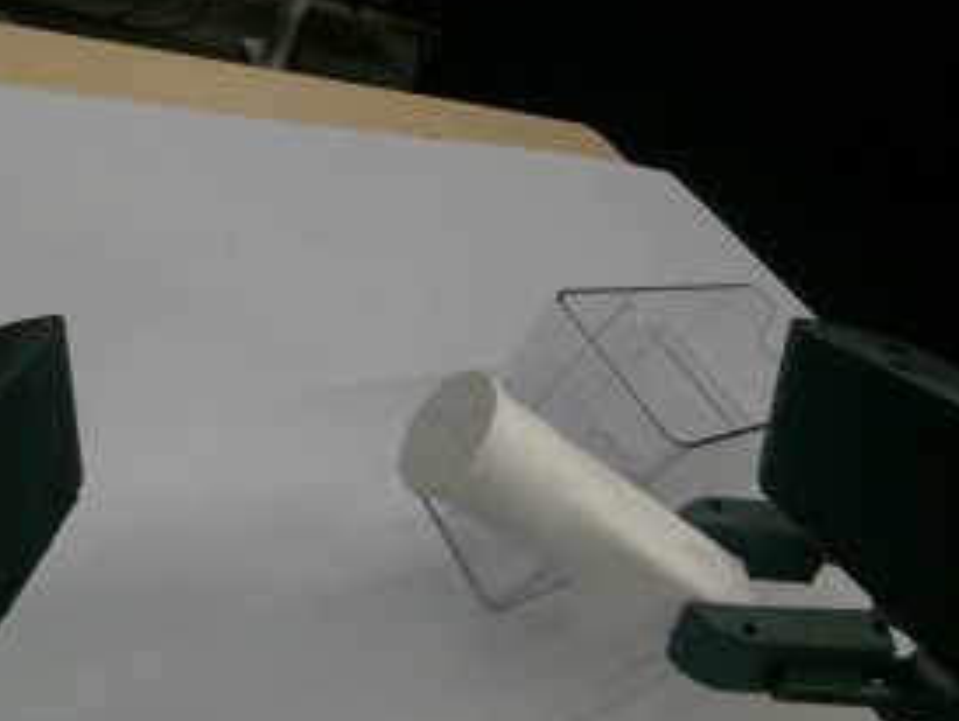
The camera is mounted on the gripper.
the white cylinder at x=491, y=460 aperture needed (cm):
2.3
